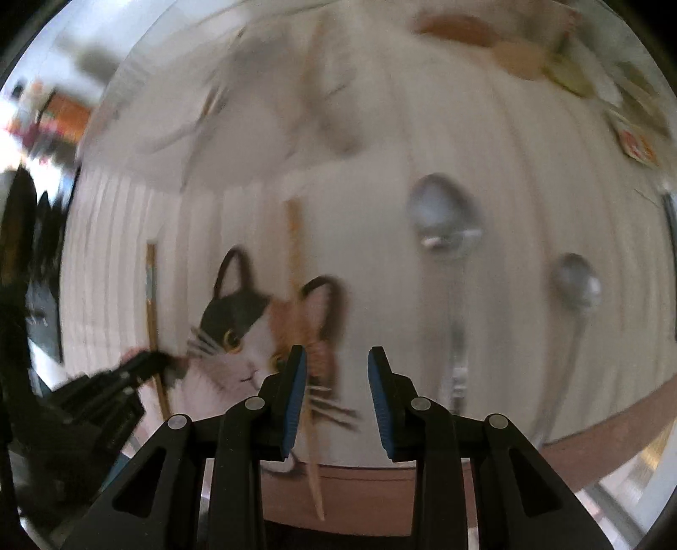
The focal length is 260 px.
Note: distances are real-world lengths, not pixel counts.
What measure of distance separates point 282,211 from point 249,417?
0.13 m

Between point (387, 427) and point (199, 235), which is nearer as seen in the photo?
point (387, 427)

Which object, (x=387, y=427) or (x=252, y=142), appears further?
(x=252, y=142)

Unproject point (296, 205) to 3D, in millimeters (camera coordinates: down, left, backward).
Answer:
(-52, 26, -160)

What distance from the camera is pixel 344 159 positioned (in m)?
0.16

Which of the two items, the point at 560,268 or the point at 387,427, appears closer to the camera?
the point at 387,427

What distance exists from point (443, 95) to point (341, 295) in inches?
6.52

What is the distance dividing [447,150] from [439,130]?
0.059 ft

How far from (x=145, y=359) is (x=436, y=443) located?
0.674ft

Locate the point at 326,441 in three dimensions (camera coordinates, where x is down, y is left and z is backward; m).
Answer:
(0.097, 0.008, -0.145)

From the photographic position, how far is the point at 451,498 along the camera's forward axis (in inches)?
1.43

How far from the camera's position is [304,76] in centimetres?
16.8

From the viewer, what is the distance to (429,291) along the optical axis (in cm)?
14.0

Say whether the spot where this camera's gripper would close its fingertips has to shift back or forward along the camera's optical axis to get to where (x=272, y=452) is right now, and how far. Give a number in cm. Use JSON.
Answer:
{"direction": "back", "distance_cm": 7.1}

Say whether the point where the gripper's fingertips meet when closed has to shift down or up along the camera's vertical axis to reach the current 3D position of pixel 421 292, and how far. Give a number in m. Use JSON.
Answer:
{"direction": "up", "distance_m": 0.033}

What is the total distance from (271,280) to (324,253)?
38mm

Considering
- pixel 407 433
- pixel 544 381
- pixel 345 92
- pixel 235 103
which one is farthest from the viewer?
pixel 235 103

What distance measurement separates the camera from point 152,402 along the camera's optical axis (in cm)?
17.8

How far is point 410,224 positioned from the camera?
5.68 inches

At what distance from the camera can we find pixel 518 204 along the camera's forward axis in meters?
0.13

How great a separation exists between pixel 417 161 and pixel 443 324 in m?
0.10

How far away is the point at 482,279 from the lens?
13.3cm

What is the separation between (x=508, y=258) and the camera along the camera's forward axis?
0.428ft

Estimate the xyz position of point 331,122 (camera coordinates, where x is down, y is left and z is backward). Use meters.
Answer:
(-0.118, 0.005, -0.160)

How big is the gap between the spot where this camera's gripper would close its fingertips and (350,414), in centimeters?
4.3

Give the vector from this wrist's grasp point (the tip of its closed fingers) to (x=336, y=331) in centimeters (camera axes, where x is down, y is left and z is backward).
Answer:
(-1.1, 0.2, -2.0)

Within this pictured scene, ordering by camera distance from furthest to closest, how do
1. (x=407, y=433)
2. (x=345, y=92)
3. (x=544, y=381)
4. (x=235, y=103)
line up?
(x=235, y=103) → (x=345, y=92) → (x=544, y=381) → (x=407, y=433)
